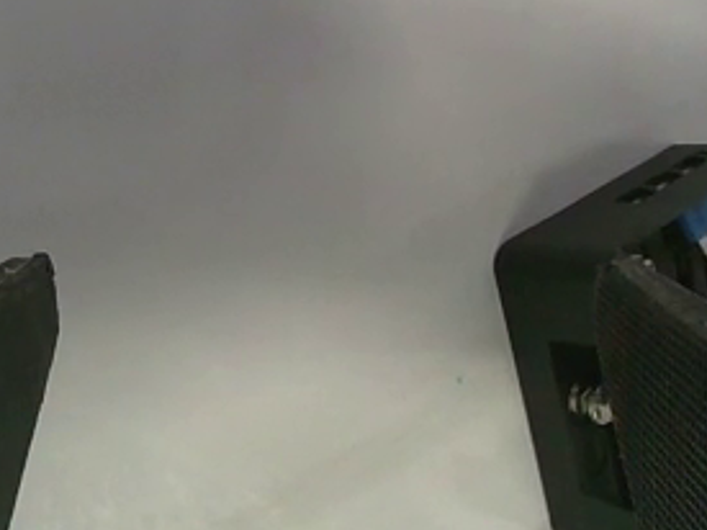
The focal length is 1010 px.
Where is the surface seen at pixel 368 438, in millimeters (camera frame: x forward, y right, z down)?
(228, 3, 38)

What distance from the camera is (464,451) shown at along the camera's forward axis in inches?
9.73

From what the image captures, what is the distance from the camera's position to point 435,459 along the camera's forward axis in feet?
0.791

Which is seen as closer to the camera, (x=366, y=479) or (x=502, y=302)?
(x=366, y=479)

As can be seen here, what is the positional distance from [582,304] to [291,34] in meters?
0.092

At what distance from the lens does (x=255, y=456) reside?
20.9 cm

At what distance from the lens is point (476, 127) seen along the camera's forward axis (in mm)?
240

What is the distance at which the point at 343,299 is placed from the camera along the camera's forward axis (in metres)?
0.219

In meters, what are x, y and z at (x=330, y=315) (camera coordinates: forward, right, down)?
(0.217, -0.005, 0.010)

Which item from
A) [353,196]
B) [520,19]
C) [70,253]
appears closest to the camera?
[70,253]

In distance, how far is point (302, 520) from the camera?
218 mm

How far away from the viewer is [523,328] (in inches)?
9.82

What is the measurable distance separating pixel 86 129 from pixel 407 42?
80mm

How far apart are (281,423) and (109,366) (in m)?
0.042

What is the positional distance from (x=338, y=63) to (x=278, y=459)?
8.3cm

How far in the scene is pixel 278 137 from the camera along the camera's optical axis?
0.204 m

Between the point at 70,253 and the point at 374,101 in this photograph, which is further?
the point at 374,101

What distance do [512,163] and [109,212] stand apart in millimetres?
108

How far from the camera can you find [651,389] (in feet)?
0.422

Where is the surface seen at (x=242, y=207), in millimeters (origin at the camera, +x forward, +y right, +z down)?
(200, -22, -12)

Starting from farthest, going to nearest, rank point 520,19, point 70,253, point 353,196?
point 520,19, point 353,196, point 70,253
